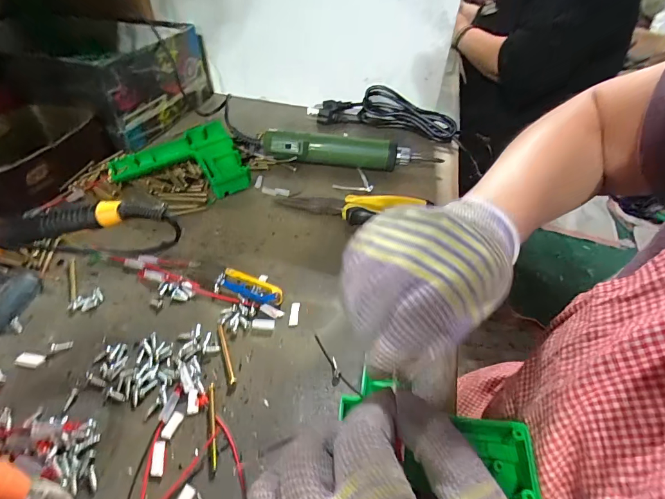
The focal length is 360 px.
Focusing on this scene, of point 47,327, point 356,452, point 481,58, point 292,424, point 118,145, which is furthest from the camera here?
point 481,58

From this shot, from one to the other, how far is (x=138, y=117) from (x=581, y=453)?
1.997 ft

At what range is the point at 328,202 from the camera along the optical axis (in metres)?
0.429

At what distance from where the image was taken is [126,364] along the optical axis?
276mm

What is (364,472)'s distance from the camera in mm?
130

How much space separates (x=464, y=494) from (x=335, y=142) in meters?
0.429

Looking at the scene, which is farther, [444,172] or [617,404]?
[444,172]

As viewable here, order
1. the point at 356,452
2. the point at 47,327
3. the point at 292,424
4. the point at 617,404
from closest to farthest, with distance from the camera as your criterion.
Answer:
the point at 356,452 → the point at 617,404 → the point at 292,424 → the point at 47,327

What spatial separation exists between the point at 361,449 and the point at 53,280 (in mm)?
338

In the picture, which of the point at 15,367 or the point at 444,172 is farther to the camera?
the point at 444,172

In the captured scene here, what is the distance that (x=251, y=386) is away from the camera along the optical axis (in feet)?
0.881

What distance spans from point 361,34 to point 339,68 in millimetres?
95

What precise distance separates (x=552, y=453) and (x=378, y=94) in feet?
1.744

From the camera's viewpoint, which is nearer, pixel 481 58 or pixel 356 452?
pixel 356 452

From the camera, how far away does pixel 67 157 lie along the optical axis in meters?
0.507

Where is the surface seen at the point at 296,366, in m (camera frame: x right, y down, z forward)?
(-0.028, 0.092, 0.279)

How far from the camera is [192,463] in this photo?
0.750 feet

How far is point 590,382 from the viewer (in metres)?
0.189

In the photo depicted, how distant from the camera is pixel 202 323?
1.012 ft

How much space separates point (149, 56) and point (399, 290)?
0.532 metres

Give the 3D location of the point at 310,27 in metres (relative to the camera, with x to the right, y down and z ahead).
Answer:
(-0.029, -0.286, 0.461)

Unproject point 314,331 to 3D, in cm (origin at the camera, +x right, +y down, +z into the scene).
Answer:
(-1.6, 7.0, 30.4)

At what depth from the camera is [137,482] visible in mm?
220
